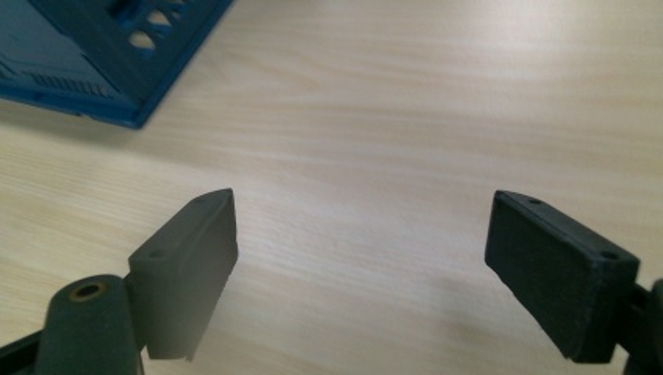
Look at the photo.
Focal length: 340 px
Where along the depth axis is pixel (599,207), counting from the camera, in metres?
0.134 metres.
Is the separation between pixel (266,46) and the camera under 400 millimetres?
Yes.
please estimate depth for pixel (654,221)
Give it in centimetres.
12.9 centimetres.
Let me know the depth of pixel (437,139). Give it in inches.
6.2 inches.
